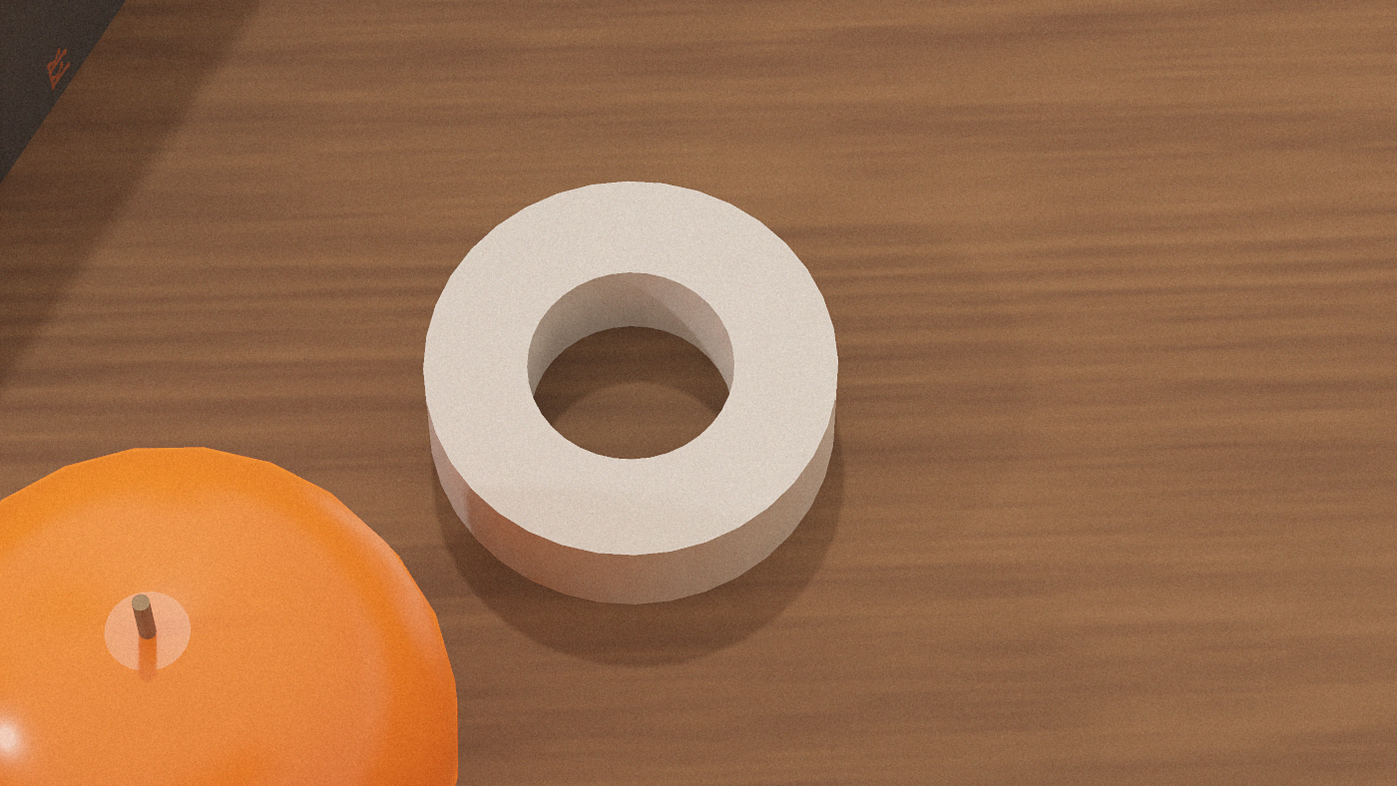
Question: Point (706, 278) — depth in millimetres? Format: JSON
Answer: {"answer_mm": 831}

Question: Find the distance between point (434, 689) and the camera. Answer in millimetres. Format: JSON
Answer: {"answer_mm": 764}

Question: How much distance separates the camera from point (510, 292) in millimetres? Format: JSON
Answer: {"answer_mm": 830}

Question: what is distance of point (558, 528) to the camera
Answer in millimetres. Format: JSON
Answer: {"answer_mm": 813}

Question: What is the distance between the camera and point (711, 289) in millimetres? Format: JSON
Answer: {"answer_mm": 830}

Question: Calculate the distance from point (411, 743) to point (711, 289). Answer in millimetres. Format: JSON
Answer: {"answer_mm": 107}

Question: please estimate depth for point (414, 120)
Answer in millimetres. Format: JSON
Answer: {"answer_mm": 865}

Question: What is the distance between the camera and point (411, 743) in millimetres? Format: JSON
Answer: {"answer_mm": 757}

